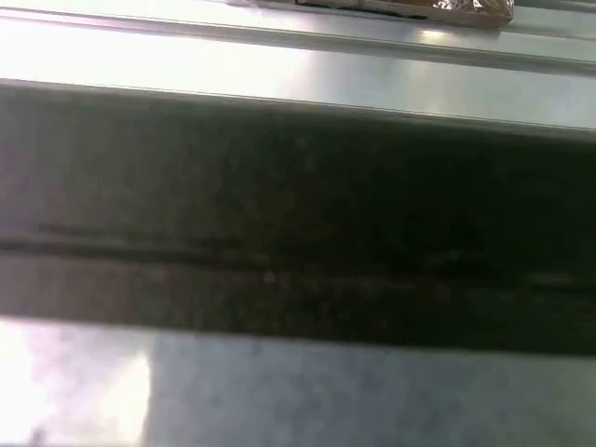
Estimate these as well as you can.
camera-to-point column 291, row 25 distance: 20.2 centimetres
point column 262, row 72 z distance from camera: 19.8 centimetres
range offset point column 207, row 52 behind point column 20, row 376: 3.7 centimetres
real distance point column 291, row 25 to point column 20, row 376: 21.7 centimetres
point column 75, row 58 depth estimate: 19.4 centimetres
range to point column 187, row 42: 20.0 centimetres
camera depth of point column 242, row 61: 19.8 centimetres
